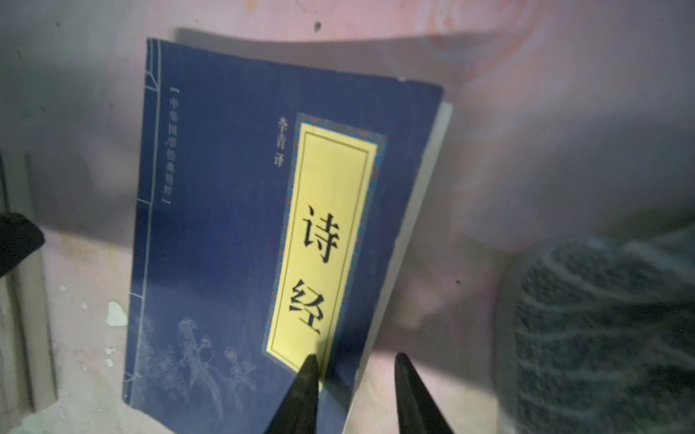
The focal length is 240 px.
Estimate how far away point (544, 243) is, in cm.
8.4
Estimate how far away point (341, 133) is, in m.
0.080
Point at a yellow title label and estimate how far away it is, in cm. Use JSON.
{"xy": [334, 157], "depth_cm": 8.2}
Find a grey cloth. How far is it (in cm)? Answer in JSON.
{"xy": [597, 305], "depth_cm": 8.2}
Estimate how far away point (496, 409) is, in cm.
9.6
